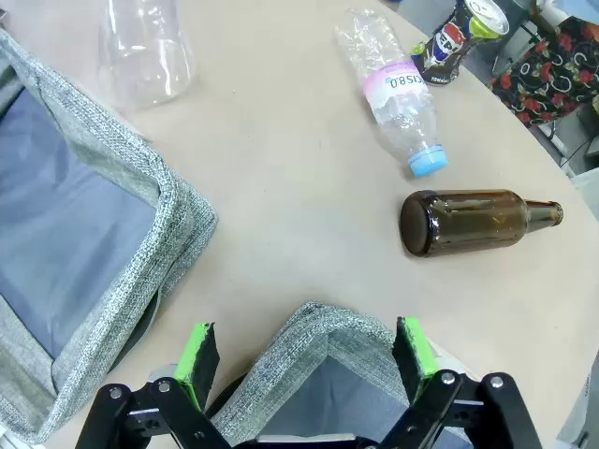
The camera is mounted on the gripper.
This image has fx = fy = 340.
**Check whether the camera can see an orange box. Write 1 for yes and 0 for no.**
0

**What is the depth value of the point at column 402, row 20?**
The camera is 12.9 inches from the point at column 402, row 20.

